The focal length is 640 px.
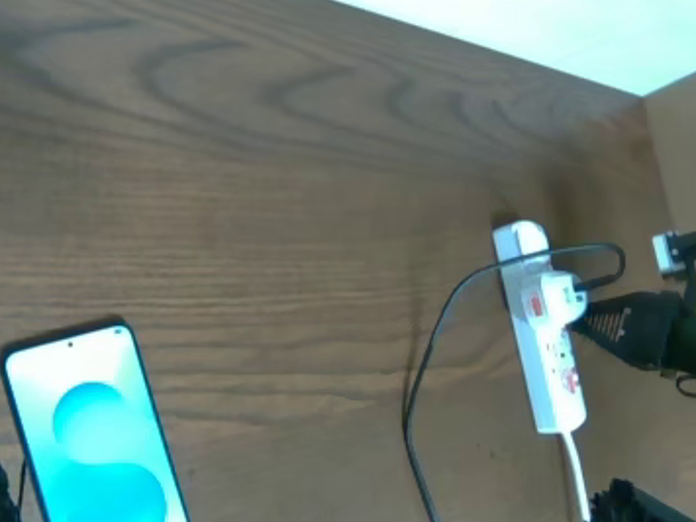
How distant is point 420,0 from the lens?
2.014 feet

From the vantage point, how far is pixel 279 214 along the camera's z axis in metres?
0.47

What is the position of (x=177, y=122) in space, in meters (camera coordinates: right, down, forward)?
(-0.118, -0.094, 0.436)

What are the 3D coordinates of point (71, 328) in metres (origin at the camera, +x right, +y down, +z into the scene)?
(-0.159, 0.039, 0.353)

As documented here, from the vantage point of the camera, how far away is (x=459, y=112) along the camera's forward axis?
0.66 m

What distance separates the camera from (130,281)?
1.260 ft

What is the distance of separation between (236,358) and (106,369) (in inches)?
3.63

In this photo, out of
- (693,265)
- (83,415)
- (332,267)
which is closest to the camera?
(83,415)

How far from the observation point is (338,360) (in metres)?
0.48

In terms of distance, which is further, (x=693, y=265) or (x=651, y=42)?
(x=651, y=42)

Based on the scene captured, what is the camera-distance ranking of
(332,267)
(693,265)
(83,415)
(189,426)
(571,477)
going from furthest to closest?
(571,477)
(693,265)
(332,267)
(189,426)
(83,415)

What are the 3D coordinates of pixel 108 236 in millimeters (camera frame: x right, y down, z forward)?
(-147, -15, 382)

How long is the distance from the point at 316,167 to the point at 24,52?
8.77 inches

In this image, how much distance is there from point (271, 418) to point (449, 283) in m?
0.23

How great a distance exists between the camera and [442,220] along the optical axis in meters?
0.60

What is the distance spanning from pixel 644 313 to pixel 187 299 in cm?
40.3

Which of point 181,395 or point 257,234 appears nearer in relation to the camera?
point 181,395

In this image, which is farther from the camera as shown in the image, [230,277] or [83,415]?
[230,277]

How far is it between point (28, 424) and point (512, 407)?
0.43m

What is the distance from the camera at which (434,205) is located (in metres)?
0.60

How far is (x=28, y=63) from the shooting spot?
37.6 cm

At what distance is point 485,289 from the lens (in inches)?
24.29

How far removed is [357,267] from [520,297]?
0.616 ft
